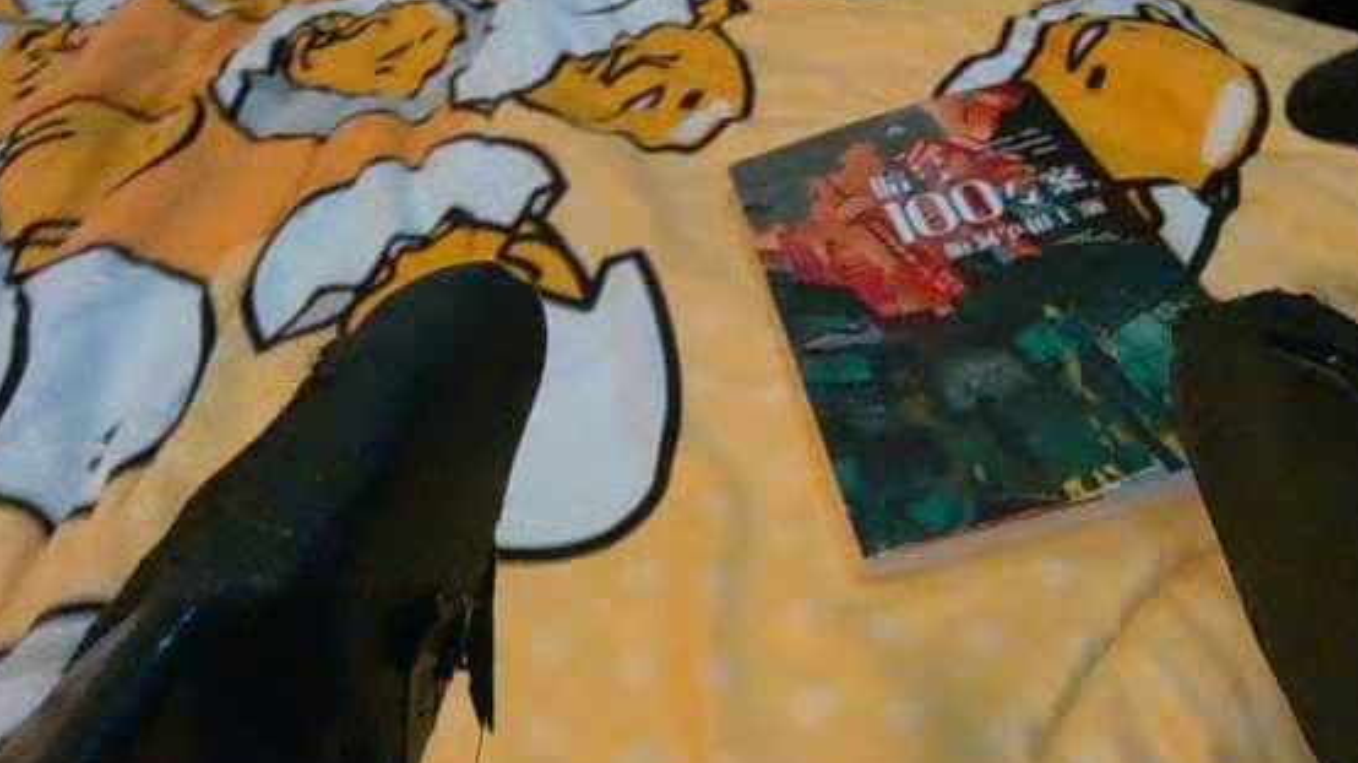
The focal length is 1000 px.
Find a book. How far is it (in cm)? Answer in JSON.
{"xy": [976, 293], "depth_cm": 34.6}
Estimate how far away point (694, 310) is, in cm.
35.8
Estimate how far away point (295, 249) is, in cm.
41.8
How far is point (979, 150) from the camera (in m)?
0.401
